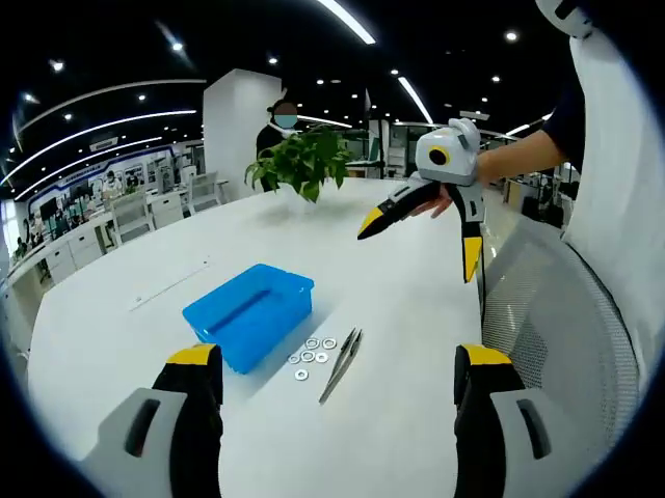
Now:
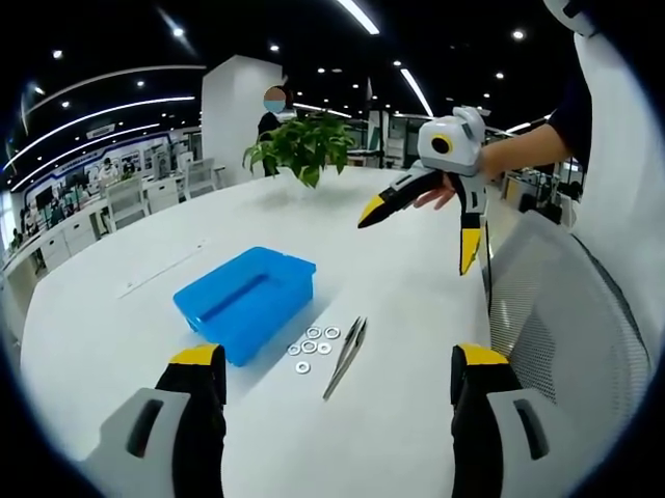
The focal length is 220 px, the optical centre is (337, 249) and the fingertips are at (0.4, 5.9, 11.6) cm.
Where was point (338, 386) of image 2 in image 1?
[334, 392]
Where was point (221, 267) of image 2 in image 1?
[227, 283]
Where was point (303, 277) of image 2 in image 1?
[303, 292]
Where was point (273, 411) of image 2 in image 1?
[273, 414]
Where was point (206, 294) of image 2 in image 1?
[213, 308]
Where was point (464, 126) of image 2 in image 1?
[460, 137]
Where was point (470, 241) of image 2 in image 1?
[472, 249]
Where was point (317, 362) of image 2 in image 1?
[315, 370]
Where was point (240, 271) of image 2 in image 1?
[244, 287]
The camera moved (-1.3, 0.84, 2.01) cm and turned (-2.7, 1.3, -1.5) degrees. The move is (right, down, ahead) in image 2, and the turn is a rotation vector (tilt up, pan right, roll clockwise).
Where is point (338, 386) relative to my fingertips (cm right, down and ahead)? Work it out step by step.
Same point in image 1: (334, 392)
Lens distortion: too large to triangulate
Depth ≈ 19.0 cm
Right of the camera ≈ 0.2 cm
Down from the camera ≈ 13.8 cm
Offset = (right, down, depth) − fingertips = (0.2, 13.8, 19.0) − (0.4, 5.9, 11.6) = (-0.2, 7.9, 7.4) cm
Between the fingers? no
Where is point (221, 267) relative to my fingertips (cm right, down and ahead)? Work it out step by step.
Same point in image 1: (227, 283)
Lens distortion: small
Corrected for the turn = (227, 283) rotated by (2.7, -1.3, 1.5) degrees = (221, 270)
Disparity in y = 270 − 267 = 3 px, too small to triangulate
Depth ≈ 28.6 cm
Right of the camera ≈ -16.7 cm
Down from the camera ≈ 2.5 cm
Offset = (right, down, depth) − fingertips = (-16.7, 2.5, 28.6) − (0.4, 5.9, 11.6) = (-17.1, -3.4, 17.0) cm
Between the fingers? no
